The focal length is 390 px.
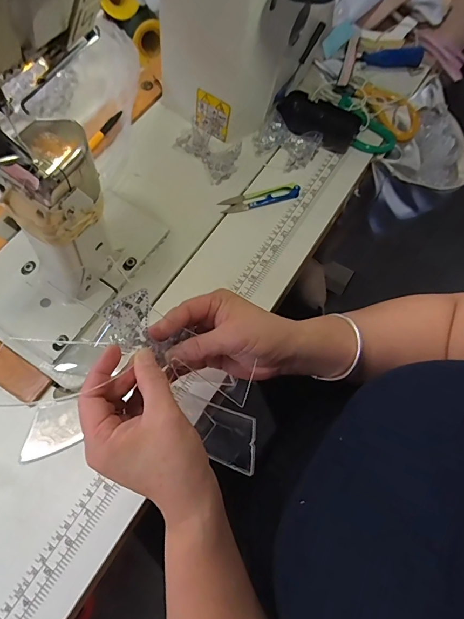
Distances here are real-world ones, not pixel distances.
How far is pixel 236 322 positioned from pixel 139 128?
33.3 cm

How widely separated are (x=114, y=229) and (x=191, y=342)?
21.3 centimetres

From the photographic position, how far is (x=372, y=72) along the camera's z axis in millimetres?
600

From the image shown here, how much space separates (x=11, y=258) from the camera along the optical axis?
1.390 feet

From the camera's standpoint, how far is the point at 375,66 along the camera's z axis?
0.599m

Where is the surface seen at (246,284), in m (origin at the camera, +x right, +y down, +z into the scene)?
(0.016, -0.028, 0.451)

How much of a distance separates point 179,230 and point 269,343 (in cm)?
22.2

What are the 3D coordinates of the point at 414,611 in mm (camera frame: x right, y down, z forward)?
(85, 142, 190)

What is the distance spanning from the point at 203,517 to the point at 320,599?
0.269 feet

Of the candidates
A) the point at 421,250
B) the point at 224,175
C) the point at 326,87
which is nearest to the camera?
the point at 224,175

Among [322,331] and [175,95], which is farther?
[175,95]

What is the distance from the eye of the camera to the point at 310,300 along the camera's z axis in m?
0.691

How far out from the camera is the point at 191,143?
512 millimetres

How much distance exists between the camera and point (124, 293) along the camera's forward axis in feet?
1.435

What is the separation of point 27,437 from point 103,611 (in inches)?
30.83

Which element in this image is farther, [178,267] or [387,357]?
[178,267]

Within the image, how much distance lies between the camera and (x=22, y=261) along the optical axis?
1.388ft

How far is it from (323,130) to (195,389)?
381 mm

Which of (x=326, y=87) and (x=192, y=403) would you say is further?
(x=326, y=87)

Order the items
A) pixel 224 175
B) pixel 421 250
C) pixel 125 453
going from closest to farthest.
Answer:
pixel 125 453, pixel 224 175, pixel 421 250

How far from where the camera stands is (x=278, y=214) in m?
0.609

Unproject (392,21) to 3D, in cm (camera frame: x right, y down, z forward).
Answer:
(25.2, -45.3, 62.9)

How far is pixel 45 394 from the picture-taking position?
39.1 cm
